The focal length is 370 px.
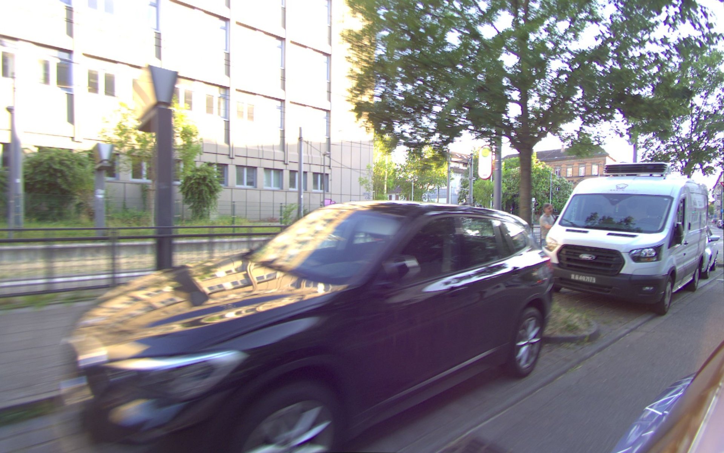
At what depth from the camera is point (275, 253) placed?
2.94 m

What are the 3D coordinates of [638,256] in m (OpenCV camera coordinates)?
(4.58, 0.54, 6.09)

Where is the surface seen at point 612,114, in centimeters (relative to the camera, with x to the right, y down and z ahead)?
(353, -142, 517)

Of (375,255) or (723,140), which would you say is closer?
(375,255)

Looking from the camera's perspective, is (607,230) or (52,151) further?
(52,151)

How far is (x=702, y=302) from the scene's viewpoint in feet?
23.5

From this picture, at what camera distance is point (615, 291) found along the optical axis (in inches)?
239

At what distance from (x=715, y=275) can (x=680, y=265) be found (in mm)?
6300

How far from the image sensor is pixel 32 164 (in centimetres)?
1783

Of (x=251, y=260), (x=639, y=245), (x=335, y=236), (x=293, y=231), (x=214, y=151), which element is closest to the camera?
(x=335, y=236)

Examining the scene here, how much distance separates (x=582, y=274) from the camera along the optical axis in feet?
20.8

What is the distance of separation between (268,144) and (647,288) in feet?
86.3

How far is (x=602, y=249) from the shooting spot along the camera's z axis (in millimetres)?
6277

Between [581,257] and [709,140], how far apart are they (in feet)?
35.4

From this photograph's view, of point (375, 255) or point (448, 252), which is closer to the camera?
point (448, 252)

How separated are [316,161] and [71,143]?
642 inches

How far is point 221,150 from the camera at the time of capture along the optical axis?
2627 centimetres

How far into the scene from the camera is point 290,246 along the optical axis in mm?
3128

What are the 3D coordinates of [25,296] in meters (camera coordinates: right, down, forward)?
(-4.49, 0.97, 5.07)

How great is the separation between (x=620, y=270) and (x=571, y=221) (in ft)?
4.48

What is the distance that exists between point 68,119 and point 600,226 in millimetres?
25576

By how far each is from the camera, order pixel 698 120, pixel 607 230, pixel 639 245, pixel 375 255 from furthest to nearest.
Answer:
pixel 698 120 → pixel 607 230 → pixel 639 245 → pixel 375 255

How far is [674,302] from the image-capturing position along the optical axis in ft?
22.8
